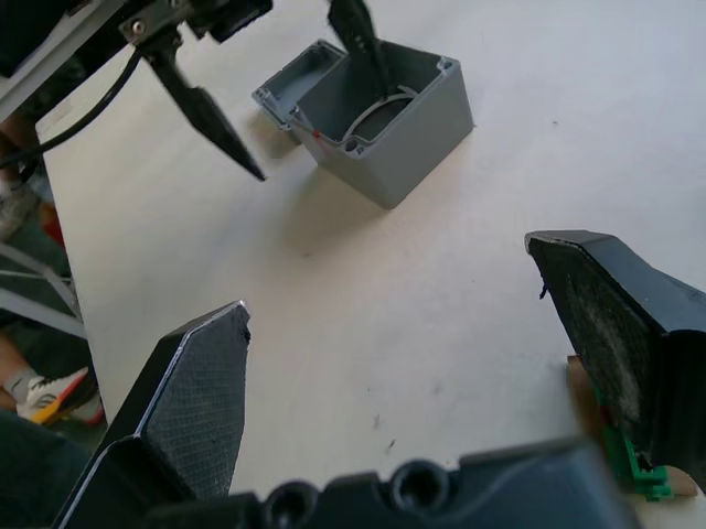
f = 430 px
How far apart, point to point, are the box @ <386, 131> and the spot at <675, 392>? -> Approximately 172 mm.
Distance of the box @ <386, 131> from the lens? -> It's 210 mm away.
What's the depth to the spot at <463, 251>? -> That's 199 mm.
